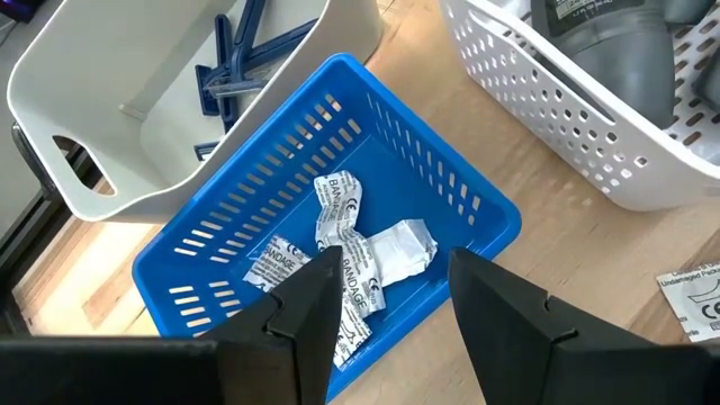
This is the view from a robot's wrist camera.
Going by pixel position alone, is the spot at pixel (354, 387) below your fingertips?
yes
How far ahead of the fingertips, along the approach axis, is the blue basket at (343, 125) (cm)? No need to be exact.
10 cm
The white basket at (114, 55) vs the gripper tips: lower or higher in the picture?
higher
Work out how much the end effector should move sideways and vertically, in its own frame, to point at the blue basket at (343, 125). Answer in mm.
left 21 mm, up 28 mm
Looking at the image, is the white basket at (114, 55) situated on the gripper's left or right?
left
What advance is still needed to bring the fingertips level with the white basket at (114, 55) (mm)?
165 mm
